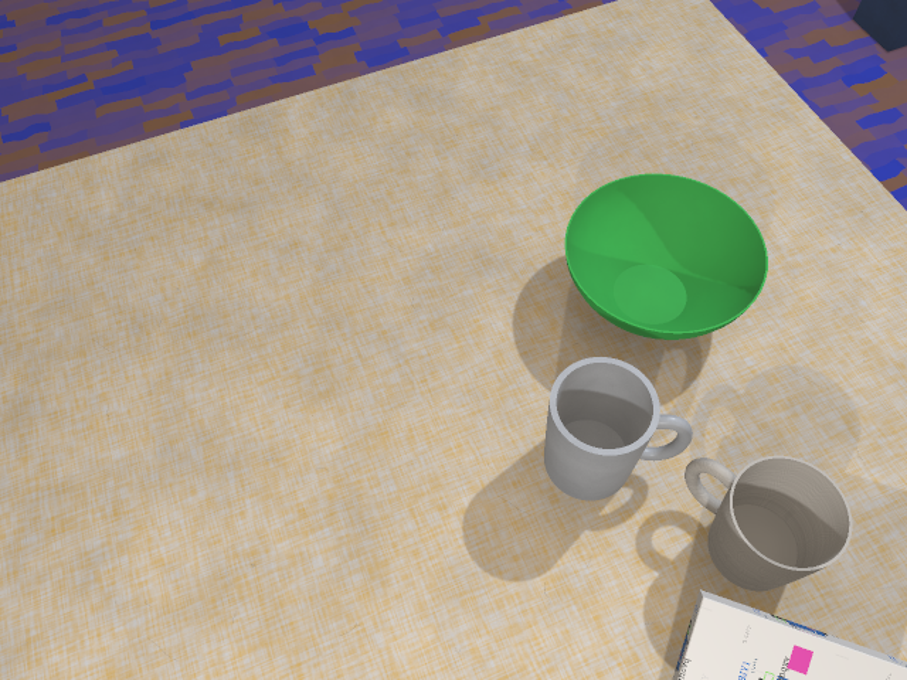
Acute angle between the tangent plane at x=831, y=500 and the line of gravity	3 degrees
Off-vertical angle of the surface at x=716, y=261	42 degrees
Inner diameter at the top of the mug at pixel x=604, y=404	2.5 inches
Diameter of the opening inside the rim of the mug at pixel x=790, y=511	2.7 inches
